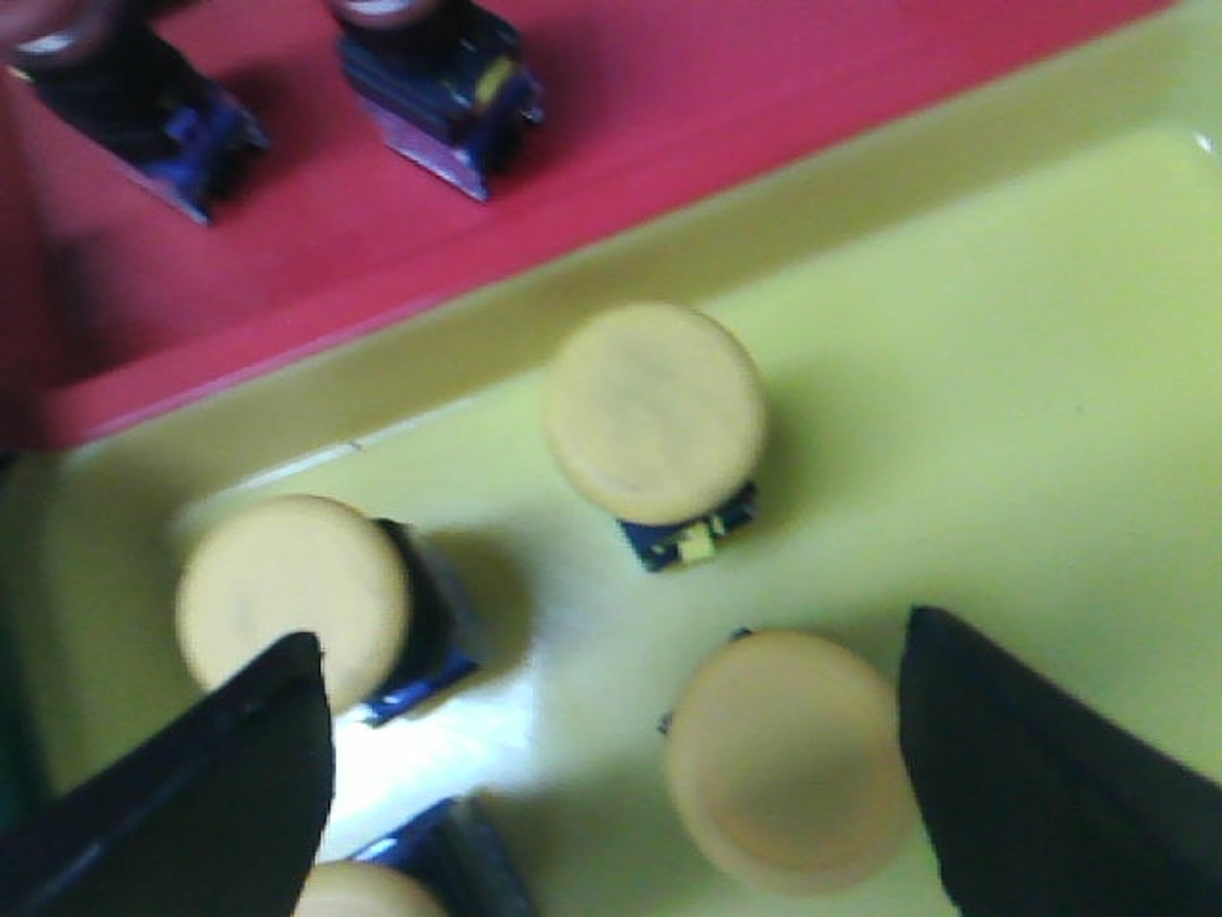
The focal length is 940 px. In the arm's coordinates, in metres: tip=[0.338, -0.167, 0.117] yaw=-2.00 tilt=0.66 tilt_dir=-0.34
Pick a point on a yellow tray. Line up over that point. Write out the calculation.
Yellow tray: at (969, 297)
Where the gripper would land: (662, 709)
Gap right in the picture ≈ 0.080 m
Gap up in the picture ≈ 0.097 m
Picture right, in the arm's axes = (cos(yaw), sin(yaw)) = (cos(-2.00), sin(-2.00)) = (-0.416, -0.909)
Picture up, in the arm's axes = (-sin(yaw), cos(yaw)) = (0.909, -0.416)
Move = gap right × picture right + gap up × picture up = 0.080 × (-0.416, -0.909) + 0.097 × (0.909, -0.416) = (0.055, -0.113) m
Goal = tip + move = (0.338, -0.167) + (0.055, -0.113) = (0.393, -0.280) m
Distance to move = √(0.055² + (-0.113)²) = 0.126 m
Already lined up (within 0.02 m)? 0.126 ≥ 0.02, so no
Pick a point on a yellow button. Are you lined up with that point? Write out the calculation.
Yellow button: at (655, 396)
Where the gripper would land: (662, 709)
Gap right in the picture ≈ 0.004 m
Gap up in the picture ≈ 0.049 m
Picture right, in the arm's axes = (cos(yaw), sin(yaw)) = (cos(-2.00), sin(-2.00)) = (-0.416, -0.909)
Picture up, in the arm's axes = (-sin(yaw), cos(yaw)) = (0.909, -0.416)
Move = gap right × picture right + gap up × picture up = 0.004 × (-0.416, -0.909) + 0.049 × (0.909, -0.416) = (0.043, -0.024) m
Goal = tip + move = (0.338, -0.167) + (0.043, -0.024) = (0.381, -0.191) m
Distance to move = √(0.043² + (-0.024)²) = 0.049 m
Lined up (within 0.02 m)? 0.049 ≥ 0.02, so no
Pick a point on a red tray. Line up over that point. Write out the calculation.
Red tray: at (138, 314)
Where the gripper would land: (662, 709)
Gap right in the picture ≈ -0.136 m
Gap up in the picture ≈ 0.104 m
Picture right, in the arm's axes = (cos(yaw), sin(yaw)) = (cos(-2.00), sin(-2.00)) = (-0.416, -0.909)
Picture up, in the arm's axes = (-sin(yaw), cos(yaw)) = (0.909, -0.416)
Move = gap right × picture right + gap up × picture up = -0.136 × (-0.416, -0.909) + 0.104 × (0.909, -0.416) = (0.151, 0.080) m
Goal = tip + move = (0.338, -0.167) + (0.151, 0.080) = (0.489, -0.087) m
Distance to move = √(0.151² + 0.080²) = 0.171 m
Already lined up (within 0.02 m)? 0.171 ≥ 0.02, so no
